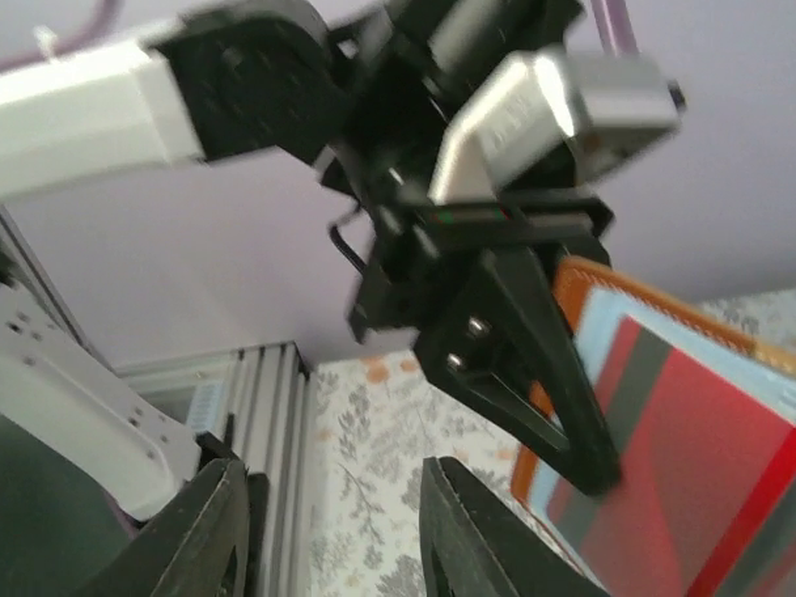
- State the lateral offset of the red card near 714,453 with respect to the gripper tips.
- Right by 92 millimeters
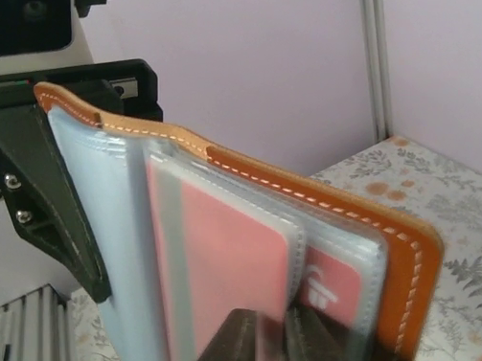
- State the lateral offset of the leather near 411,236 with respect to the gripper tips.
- Right by 24 millimeters
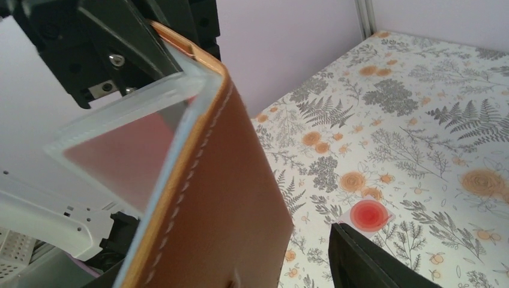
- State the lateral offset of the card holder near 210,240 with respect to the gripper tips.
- Left by 14 millimeters
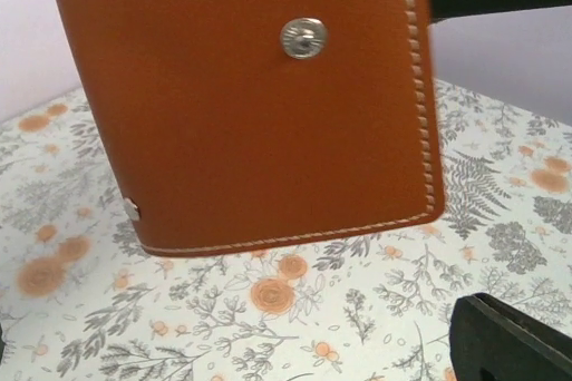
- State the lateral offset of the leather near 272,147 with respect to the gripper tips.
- Right by 11 millimeters
